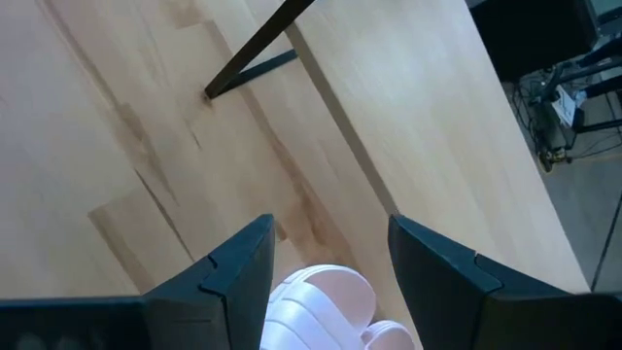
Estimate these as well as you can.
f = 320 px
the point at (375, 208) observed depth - 39 cm
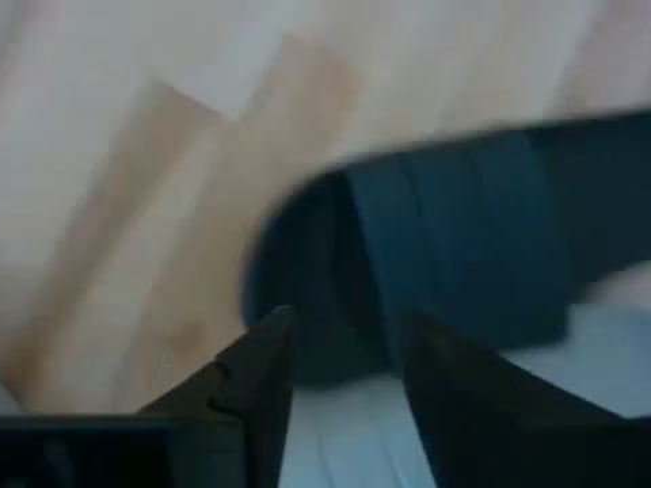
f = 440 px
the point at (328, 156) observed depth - 21 cm
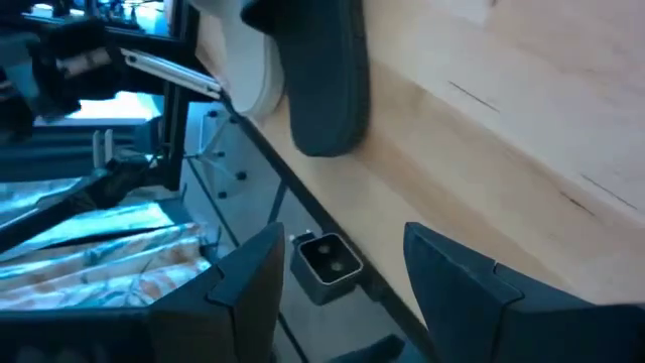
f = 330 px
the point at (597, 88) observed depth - 15 cm
